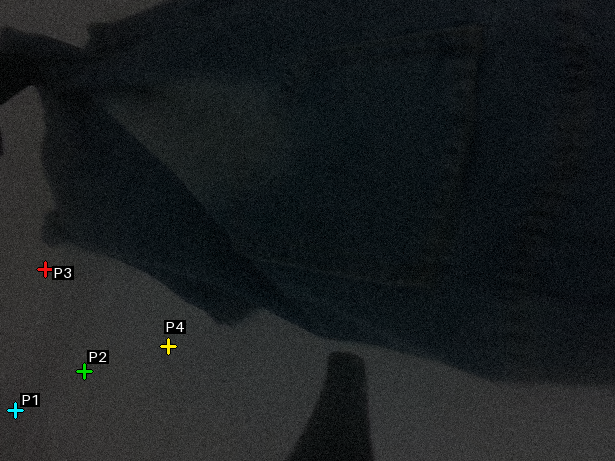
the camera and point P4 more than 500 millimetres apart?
no

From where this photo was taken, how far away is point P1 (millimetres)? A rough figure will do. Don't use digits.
five hundred thirty-four millimetres

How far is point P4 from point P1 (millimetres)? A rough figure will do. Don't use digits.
two hundred twenty-nine millimetres

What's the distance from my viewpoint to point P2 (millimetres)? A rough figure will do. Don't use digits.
four hundred sixty-four millimetres

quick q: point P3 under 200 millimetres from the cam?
no

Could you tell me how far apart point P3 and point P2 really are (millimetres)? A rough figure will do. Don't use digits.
one hundred ten millimetres

